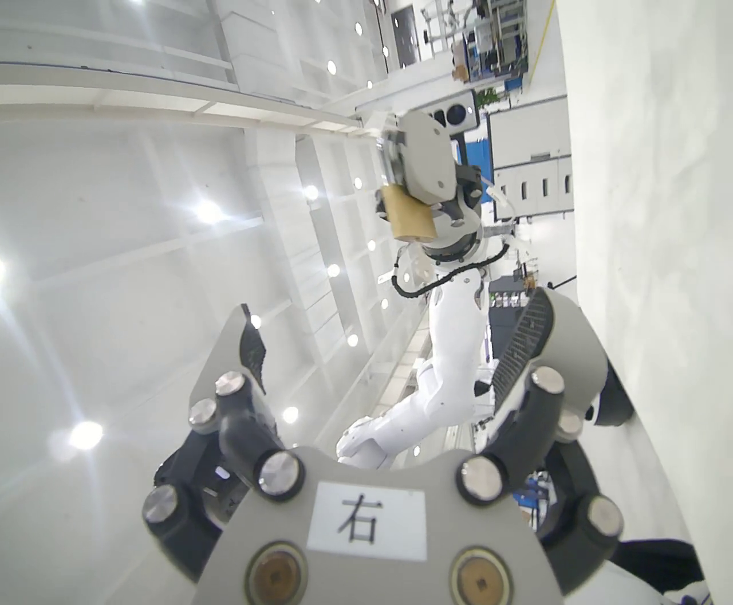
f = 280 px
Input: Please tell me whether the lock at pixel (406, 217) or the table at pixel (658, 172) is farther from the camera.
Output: The table is further away.
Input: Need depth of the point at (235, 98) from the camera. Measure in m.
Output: Roughly 4.316 metres.
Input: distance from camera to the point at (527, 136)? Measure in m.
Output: Depth: 1.625 metres.
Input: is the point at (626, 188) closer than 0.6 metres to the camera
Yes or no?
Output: Yes
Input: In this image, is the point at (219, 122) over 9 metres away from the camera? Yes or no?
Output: No
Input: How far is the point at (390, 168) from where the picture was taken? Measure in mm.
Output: It's 172 millimetres away.
